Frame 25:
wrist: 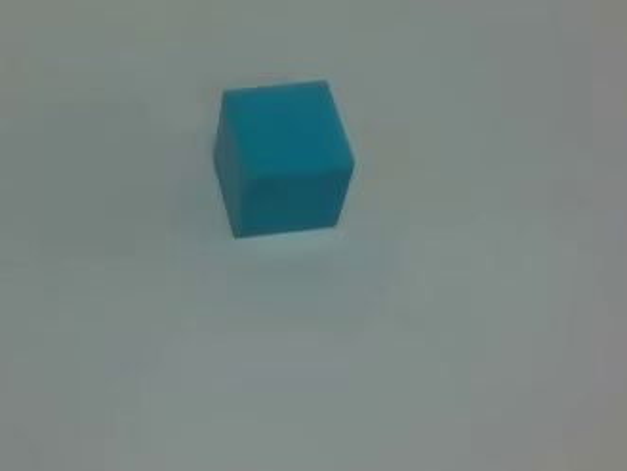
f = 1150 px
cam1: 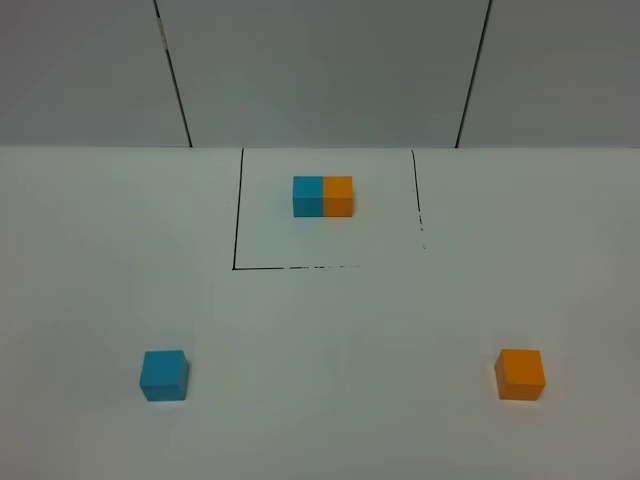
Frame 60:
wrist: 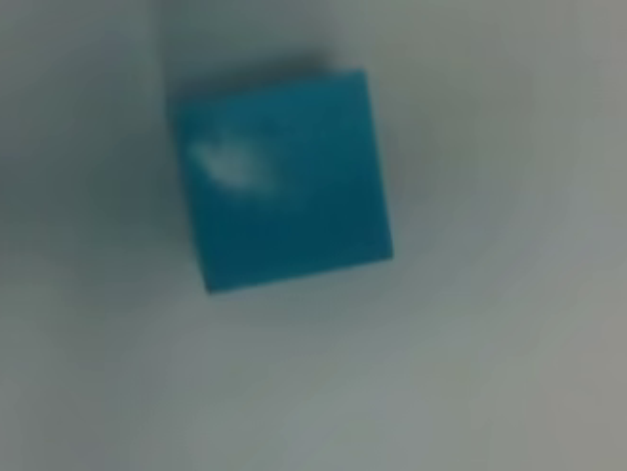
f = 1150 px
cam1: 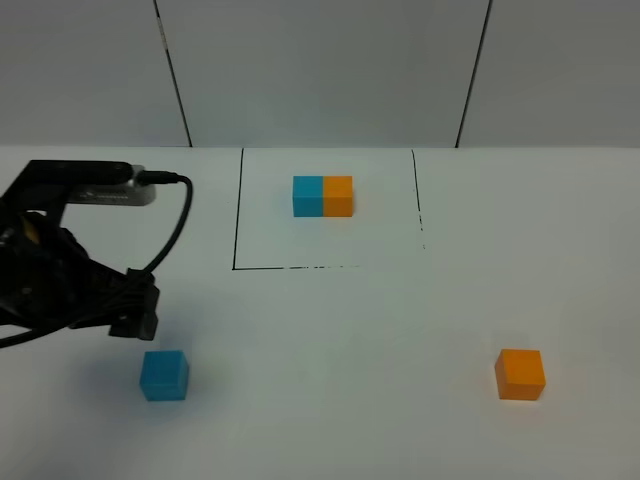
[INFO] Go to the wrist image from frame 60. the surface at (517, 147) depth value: 275 mm
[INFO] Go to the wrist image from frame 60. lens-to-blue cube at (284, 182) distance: 238 mm
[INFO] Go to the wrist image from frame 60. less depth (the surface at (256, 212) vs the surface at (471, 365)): The surface at (256, 212)
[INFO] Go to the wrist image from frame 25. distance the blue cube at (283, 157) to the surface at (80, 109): 90 mm
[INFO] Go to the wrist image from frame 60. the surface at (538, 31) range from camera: 273 mm
